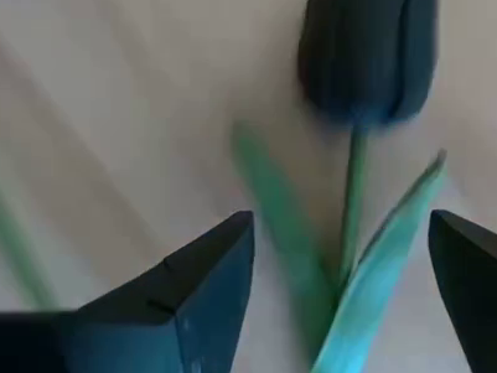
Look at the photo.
Is the dark tulip at (365, 43) within a radius of 2.3 cm around the gripper fingertips? Return a boolean.
False
